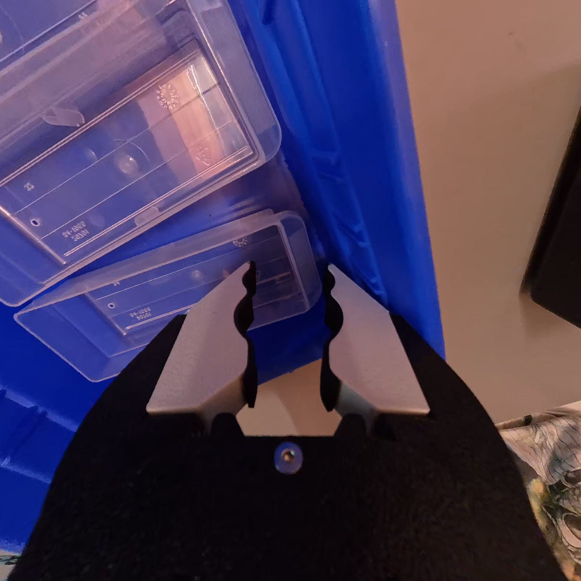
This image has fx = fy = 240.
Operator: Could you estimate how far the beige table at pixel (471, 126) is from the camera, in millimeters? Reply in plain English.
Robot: 142 mm from the camera.
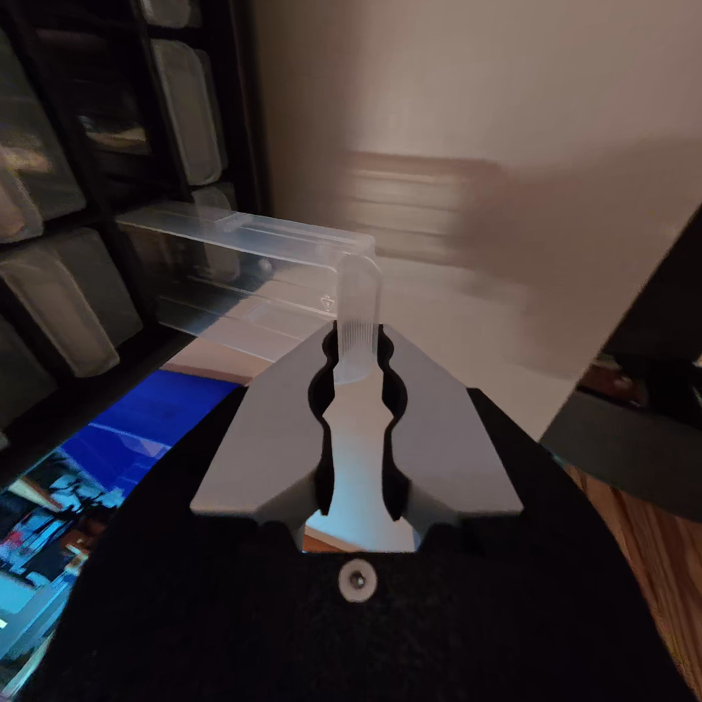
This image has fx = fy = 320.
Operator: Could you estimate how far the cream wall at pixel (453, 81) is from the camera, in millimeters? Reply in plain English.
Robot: 158 mm from the camera.
